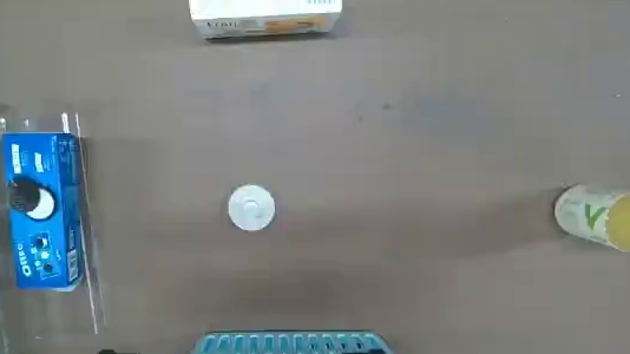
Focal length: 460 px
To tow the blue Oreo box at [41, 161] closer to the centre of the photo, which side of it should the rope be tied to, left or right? right
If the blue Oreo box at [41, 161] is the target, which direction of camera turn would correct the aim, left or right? left
